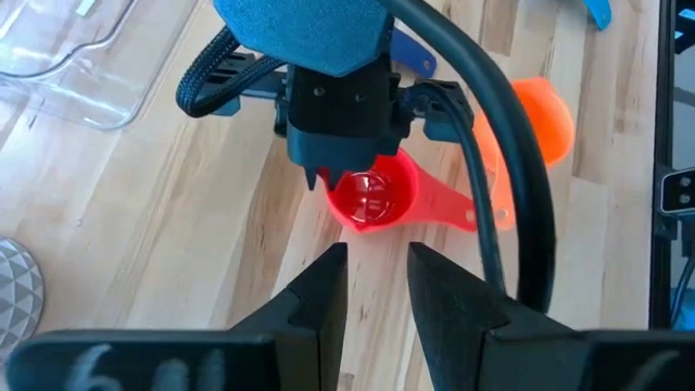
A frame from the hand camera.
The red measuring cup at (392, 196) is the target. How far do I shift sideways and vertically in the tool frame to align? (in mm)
27 mm right, 49 mm down
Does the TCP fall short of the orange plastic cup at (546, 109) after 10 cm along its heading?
Yes
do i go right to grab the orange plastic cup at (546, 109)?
Yes
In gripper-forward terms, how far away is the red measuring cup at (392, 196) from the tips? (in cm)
Roughly 19.8 cm
